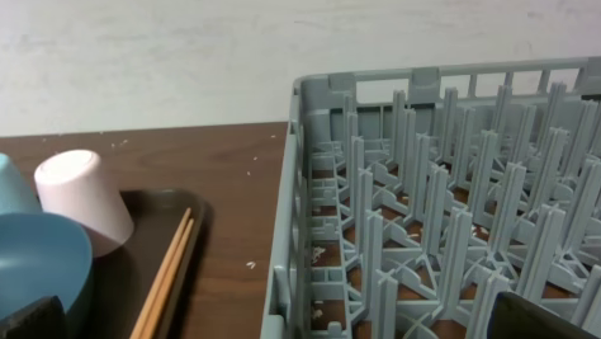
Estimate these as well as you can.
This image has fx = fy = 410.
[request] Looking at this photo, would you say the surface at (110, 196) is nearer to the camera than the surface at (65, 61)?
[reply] yes
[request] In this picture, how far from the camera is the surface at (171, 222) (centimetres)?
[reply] 40.5 centimetres
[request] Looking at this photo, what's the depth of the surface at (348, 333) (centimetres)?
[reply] 27.7 centimetres
